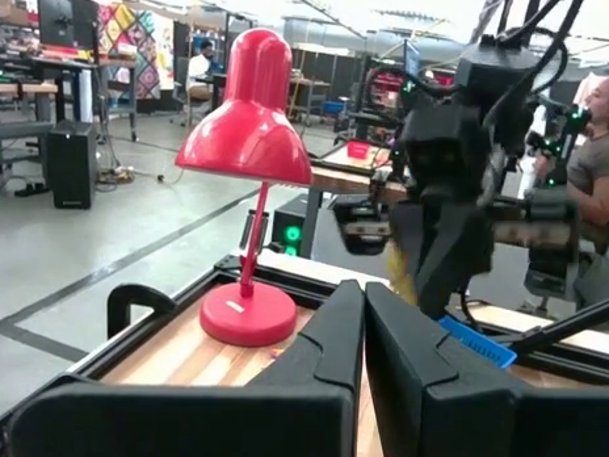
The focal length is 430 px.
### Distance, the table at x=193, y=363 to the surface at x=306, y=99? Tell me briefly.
The real-world distance between the table at x=193, y=363 and the surface at x=306, y=99 is approximately 4.936m.

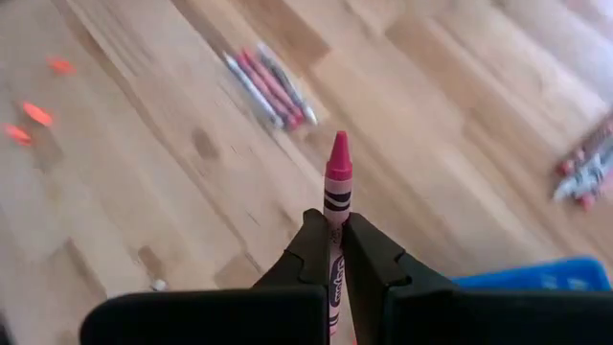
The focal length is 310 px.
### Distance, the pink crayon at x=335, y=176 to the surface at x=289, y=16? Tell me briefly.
The real-world distance between the pink crayon at x=335, y=176 and the surface at x=289, y=16 is approximately 0.265m.

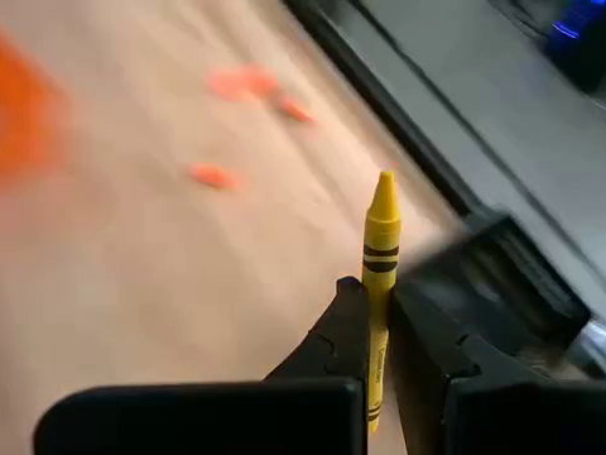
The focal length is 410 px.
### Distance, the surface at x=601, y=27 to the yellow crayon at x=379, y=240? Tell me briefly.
The real-world distance between the surface at x=601, y=27 and the yellow crayon at x=379, y=240 is approximately 2.827m.

